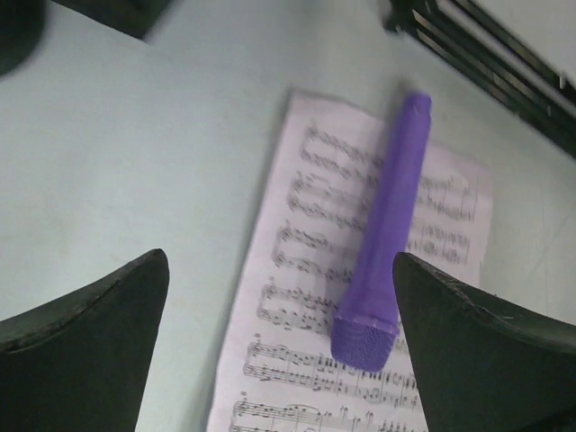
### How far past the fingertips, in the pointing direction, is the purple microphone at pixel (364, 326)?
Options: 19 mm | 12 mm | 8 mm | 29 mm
29 mm

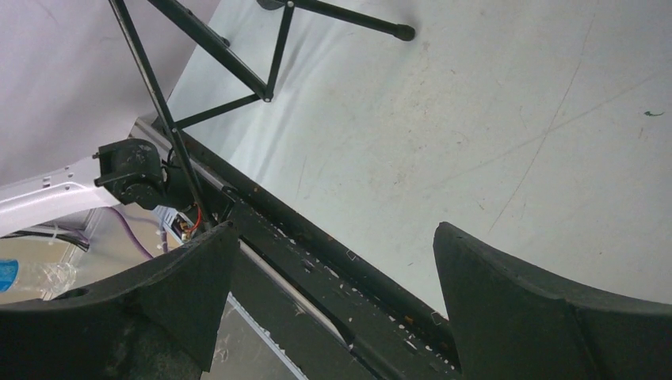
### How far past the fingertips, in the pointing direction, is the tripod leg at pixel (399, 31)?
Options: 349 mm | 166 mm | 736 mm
349 mm

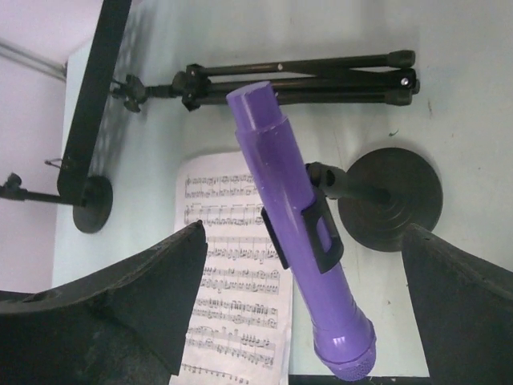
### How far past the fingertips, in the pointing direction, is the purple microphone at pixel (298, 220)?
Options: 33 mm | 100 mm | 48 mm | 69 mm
33 mm

